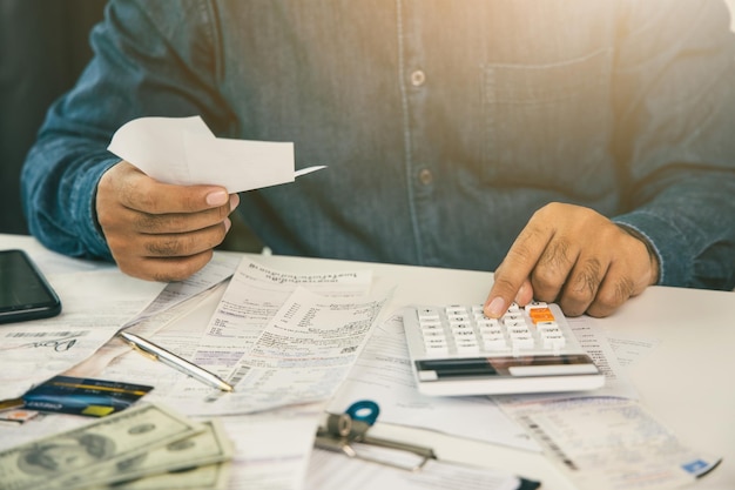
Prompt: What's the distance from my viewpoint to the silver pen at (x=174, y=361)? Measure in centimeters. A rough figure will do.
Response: 88 cm.

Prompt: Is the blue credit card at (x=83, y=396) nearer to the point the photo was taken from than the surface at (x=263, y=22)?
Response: Yes.

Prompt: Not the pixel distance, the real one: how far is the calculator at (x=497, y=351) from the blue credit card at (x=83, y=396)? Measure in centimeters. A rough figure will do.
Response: 30 cm.

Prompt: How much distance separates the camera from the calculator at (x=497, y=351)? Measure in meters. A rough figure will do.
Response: 0.85 m.

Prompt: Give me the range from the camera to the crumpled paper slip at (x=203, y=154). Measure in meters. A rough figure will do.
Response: 0.94 m.

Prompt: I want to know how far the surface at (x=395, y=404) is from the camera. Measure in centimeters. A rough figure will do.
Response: 83 cm.

